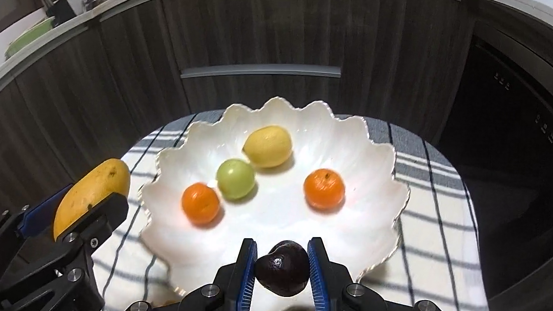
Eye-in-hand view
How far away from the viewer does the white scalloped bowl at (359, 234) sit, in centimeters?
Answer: approx. 24 centimeters
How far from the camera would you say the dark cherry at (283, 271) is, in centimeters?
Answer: approx. 10 centimeters
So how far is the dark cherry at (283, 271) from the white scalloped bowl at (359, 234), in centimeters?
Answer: approx. 16 centimeters
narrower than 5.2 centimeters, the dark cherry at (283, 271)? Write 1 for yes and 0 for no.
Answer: 1
